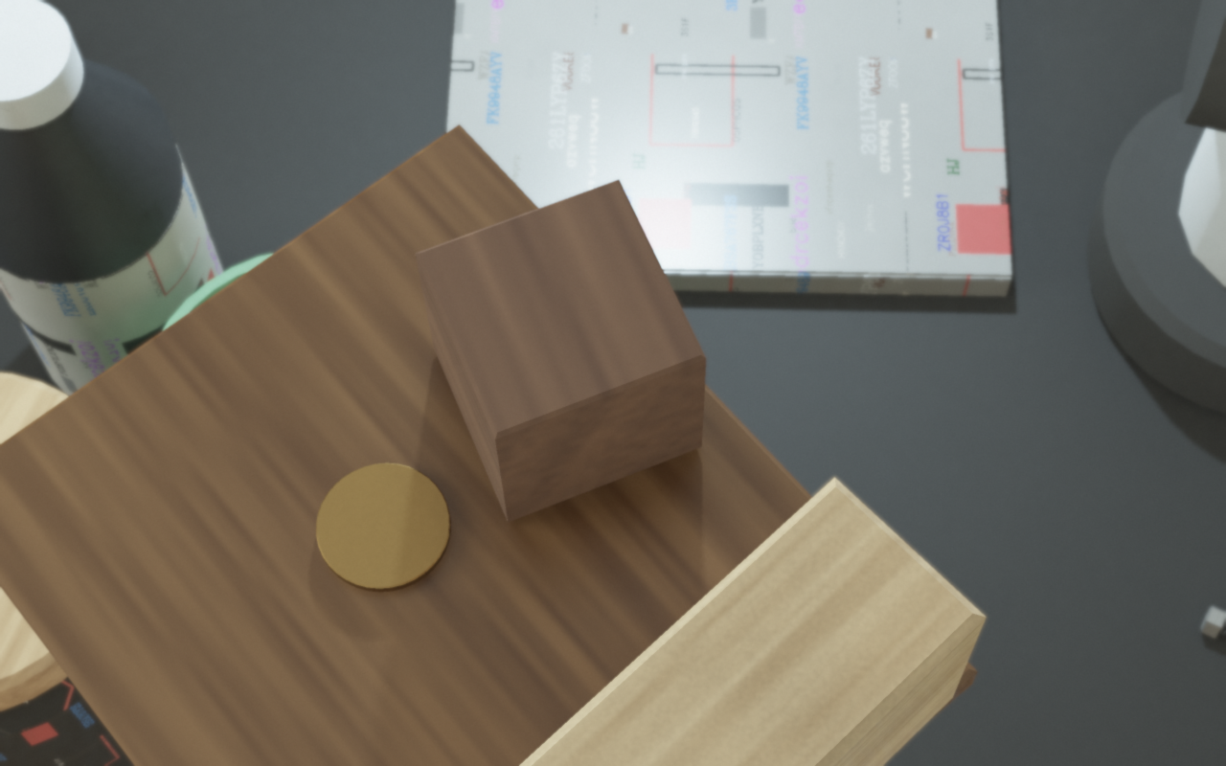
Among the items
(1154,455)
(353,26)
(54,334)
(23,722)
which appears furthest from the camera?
(353,26)

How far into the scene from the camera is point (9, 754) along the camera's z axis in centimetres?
51.3

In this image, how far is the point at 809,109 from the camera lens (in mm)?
699

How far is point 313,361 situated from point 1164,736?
0.361 m

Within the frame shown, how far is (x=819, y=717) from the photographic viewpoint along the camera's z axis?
0.277m

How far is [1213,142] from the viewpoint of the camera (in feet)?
2.020

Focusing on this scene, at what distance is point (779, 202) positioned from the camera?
2.244ft

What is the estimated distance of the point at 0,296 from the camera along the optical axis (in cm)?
68.8

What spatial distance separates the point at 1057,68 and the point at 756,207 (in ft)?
0.387

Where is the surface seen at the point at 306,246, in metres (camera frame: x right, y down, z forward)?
(-0.049, -0.022, 0.351)

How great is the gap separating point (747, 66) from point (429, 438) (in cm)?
39.3

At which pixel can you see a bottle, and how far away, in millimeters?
[89,202], 557 millimeters

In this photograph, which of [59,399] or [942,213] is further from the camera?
[942,213]

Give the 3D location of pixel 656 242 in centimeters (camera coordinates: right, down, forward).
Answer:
(1.4, -4.4, 67.8)

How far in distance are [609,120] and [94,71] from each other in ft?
0.630

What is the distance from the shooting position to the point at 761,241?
2.225 ft

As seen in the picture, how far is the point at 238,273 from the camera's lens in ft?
1.953

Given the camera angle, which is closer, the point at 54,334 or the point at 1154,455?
the point at 54,334
